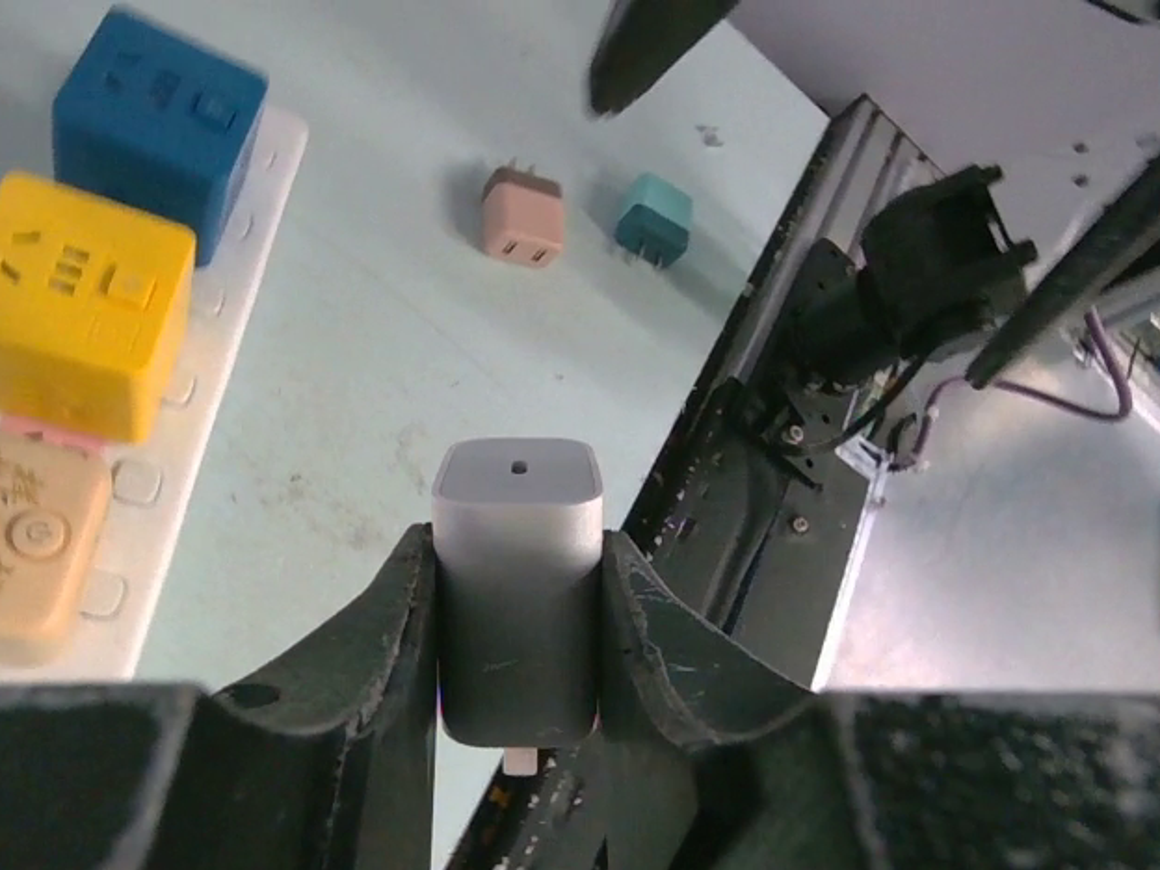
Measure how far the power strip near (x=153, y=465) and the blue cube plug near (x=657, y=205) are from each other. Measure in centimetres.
32.8

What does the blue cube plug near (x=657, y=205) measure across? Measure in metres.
0.045

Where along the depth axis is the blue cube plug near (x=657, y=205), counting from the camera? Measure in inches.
19.2

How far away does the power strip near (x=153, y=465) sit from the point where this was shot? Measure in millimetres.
296

